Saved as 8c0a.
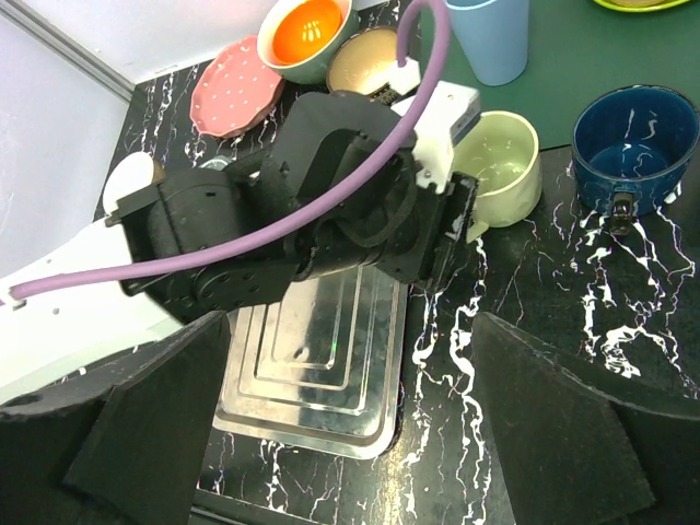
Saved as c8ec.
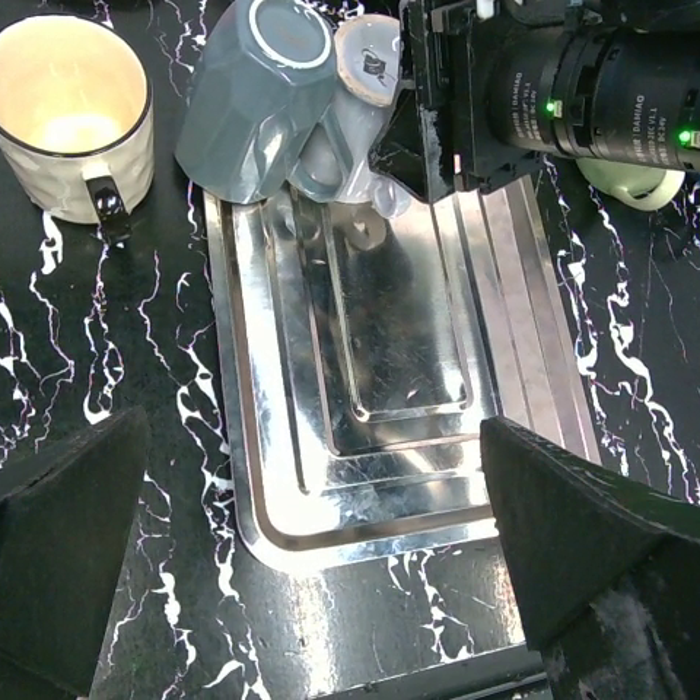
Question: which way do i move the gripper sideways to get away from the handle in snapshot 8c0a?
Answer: left

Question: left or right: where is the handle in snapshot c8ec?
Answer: left

